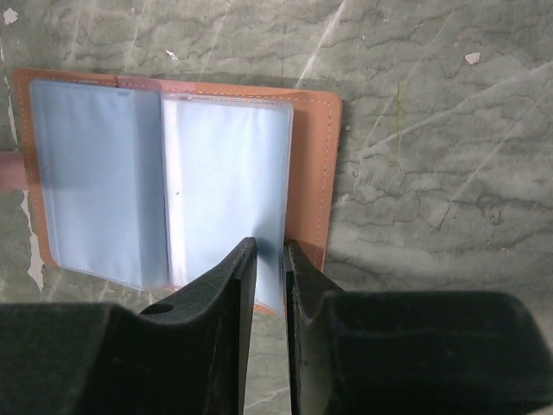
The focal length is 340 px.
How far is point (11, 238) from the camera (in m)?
0.202
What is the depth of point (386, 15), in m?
0.119
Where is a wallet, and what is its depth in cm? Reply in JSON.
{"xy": [152, 173], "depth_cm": 15.0}
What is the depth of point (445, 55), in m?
0.118
